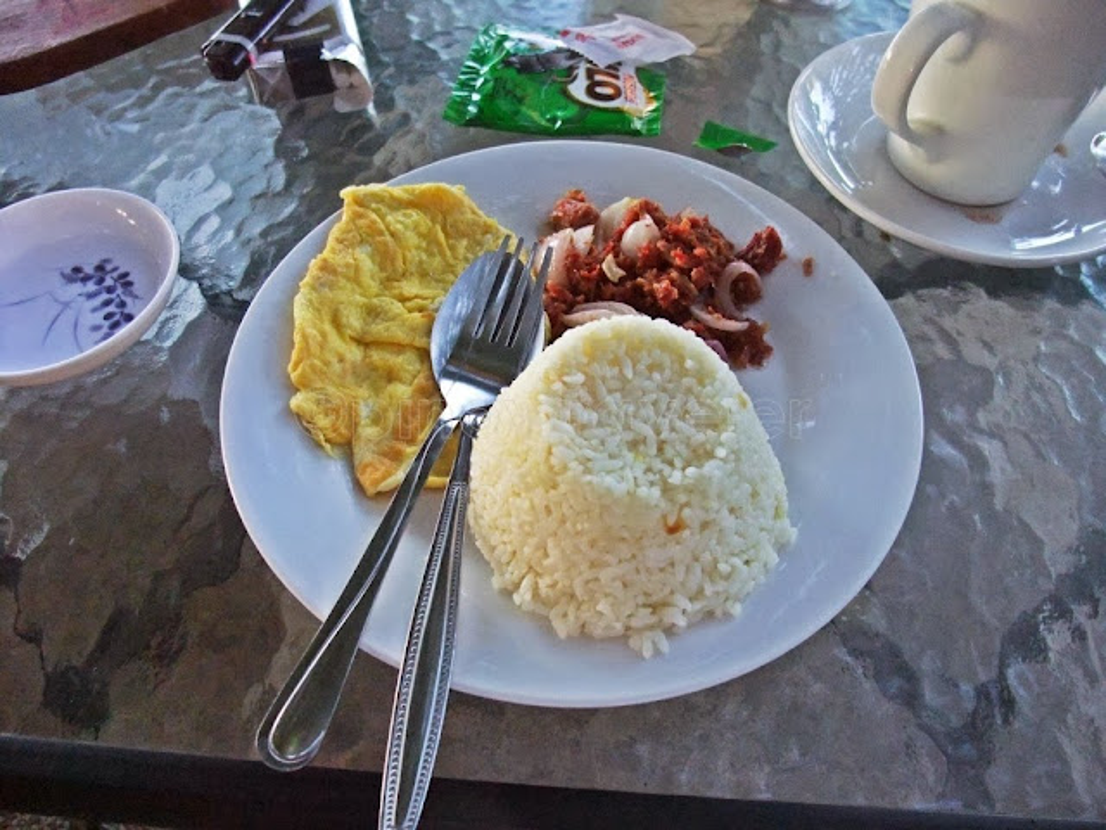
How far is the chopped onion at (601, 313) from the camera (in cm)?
30.1
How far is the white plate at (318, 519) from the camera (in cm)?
25.5
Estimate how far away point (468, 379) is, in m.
0.24
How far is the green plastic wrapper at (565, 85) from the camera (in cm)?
40.4
